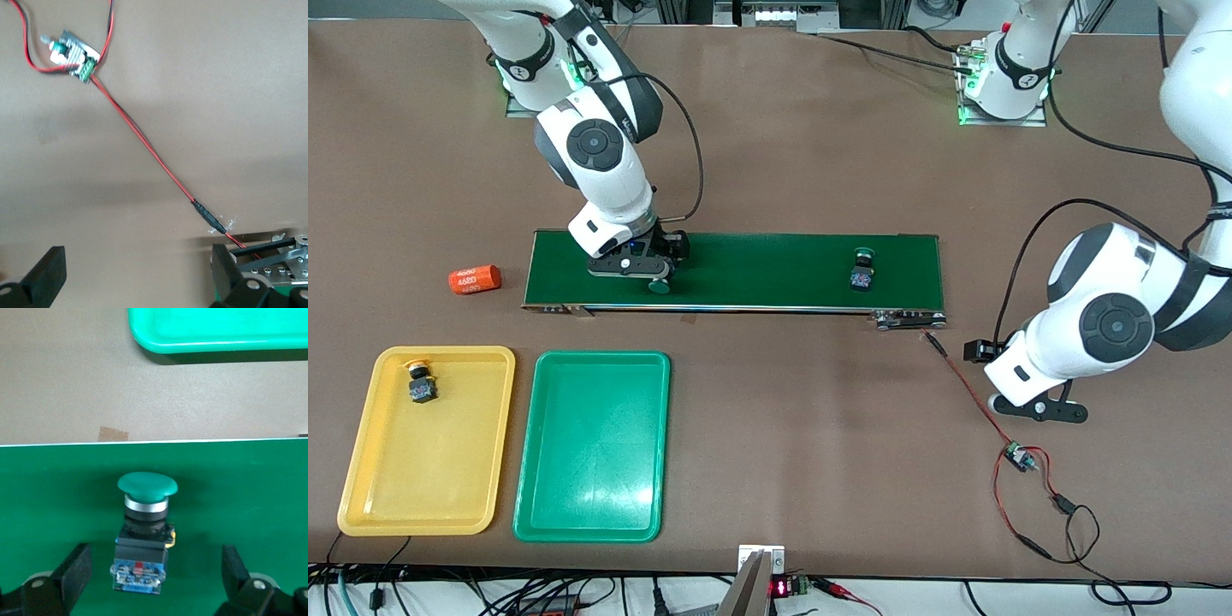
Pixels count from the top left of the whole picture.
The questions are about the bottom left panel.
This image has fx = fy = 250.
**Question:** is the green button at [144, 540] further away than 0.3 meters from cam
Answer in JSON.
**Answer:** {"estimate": false}

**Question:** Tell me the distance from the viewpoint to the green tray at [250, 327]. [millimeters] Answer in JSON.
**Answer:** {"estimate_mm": 228}

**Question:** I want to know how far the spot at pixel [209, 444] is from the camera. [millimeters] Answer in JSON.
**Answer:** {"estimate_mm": 176}

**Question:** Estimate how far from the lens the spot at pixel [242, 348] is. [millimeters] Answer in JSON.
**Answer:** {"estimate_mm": 211}

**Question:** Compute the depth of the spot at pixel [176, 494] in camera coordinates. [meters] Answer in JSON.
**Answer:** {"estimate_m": 0.181}

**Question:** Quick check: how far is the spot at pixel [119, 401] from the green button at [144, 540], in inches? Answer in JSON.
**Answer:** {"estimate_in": 5.8}

